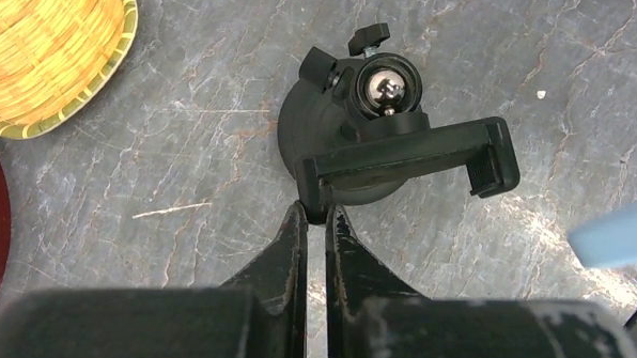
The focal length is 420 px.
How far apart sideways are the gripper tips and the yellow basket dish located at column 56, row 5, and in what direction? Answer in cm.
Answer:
Left by 23.8 cm
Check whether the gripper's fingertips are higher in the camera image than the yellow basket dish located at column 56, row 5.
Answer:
No
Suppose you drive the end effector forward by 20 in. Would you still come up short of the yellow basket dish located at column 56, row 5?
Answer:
No
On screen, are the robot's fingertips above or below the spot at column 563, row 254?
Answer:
Above
